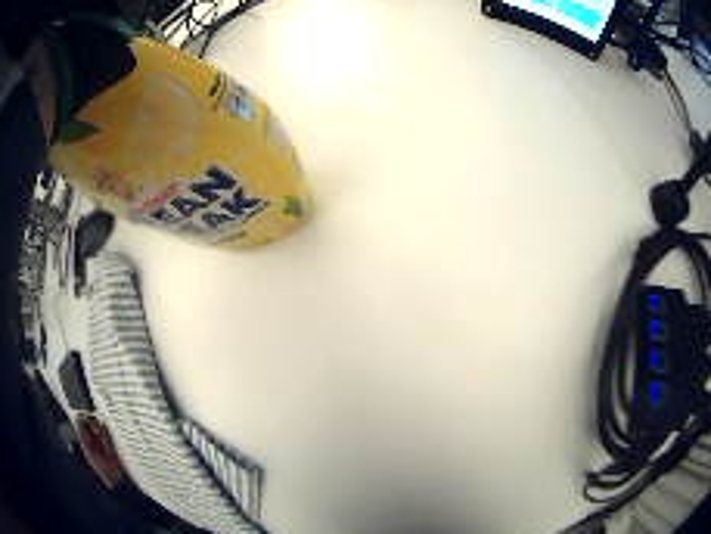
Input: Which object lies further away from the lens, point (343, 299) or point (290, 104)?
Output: Point (290, 104)
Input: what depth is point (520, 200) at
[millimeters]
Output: 113 mm
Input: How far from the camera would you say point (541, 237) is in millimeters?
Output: 107 mm
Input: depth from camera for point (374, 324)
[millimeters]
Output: 131 mm
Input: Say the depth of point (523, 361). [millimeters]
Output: 105 mm
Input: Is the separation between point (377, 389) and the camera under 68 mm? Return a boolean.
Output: False
